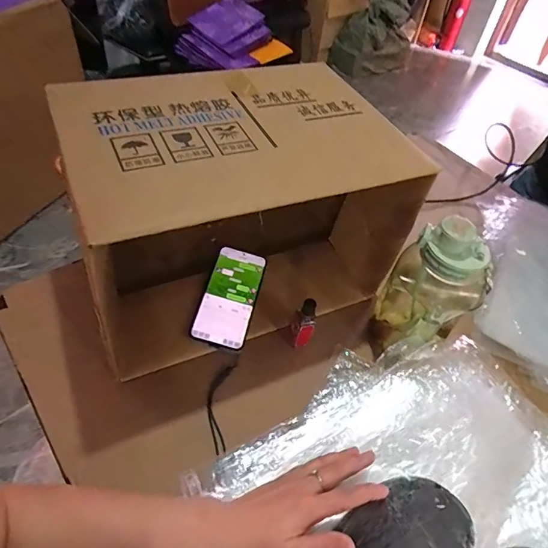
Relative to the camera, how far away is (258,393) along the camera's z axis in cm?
55.2

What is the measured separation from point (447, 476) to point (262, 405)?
0.23 meters

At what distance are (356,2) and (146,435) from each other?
9.011ft

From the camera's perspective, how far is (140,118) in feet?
1.59

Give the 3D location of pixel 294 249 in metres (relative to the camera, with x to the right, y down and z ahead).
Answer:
(0.033, -0.040, 0.679)

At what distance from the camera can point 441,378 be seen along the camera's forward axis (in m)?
0.53

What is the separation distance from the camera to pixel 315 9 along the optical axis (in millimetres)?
2432

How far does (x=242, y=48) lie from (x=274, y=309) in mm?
1434

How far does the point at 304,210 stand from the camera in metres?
0.63

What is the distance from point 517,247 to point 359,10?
2314 millimetres

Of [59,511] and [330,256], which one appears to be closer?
[59,511]

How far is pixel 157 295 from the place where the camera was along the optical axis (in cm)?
61.3

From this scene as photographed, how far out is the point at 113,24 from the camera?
1559 mm

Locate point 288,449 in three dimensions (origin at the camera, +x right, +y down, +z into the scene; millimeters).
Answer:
(17, 199, 483)

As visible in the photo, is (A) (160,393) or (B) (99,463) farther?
(A) (160,393)

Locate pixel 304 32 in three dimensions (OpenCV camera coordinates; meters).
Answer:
(0.175, -1.362, 2.398)

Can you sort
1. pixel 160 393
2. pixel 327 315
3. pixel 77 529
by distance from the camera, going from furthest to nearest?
1. pixel 327 315
2. pixel 160 393
3. pixel 77 529

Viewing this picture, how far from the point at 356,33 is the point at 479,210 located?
2107mm

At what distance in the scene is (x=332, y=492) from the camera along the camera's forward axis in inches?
16.14

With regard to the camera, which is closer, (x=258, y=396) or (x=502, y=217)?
(x=258, y=396)

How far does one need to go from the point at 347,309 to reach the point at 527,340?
0.28 meters

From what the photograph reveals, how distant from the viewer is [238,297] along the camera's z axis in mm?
604

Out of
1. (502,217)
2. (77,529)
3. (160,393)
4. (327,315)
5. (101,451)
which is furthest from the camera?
(502,217)
